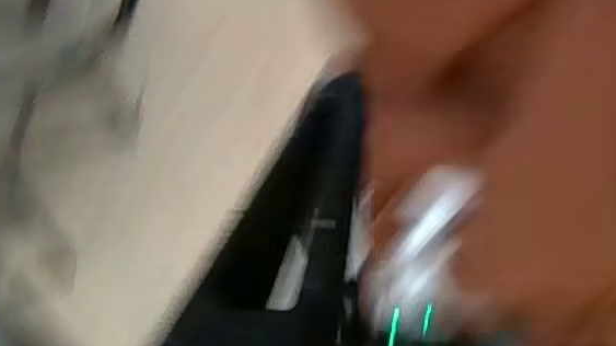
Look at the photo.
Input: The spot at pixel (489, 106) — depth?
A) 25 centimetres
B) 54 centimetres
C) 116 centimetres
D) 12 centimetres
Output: A) 25 centimetres
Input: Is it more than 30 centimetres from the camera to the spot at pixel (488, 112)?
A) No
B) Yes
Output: A) No
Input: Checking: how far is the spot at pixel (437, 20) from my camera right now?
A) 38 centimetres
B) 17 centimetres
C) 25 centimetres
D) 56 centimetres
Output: C) 25 centimetres
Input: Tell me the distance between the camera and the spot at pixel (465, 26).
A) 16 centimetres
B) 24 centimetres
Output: B) 24 centimetres
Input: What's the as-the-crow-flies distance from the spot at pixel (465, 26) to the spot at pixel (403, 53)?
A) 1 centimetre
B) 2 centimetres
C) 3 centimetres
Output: C) 3 centimetres
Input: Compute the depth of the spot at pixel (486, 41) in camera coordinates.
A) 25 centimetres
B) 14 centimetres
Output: A) 25 centimetres
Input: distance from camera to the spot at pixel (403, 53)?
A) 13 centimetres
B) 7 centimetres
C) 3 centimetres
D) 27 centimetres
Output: D) 27 centimetres
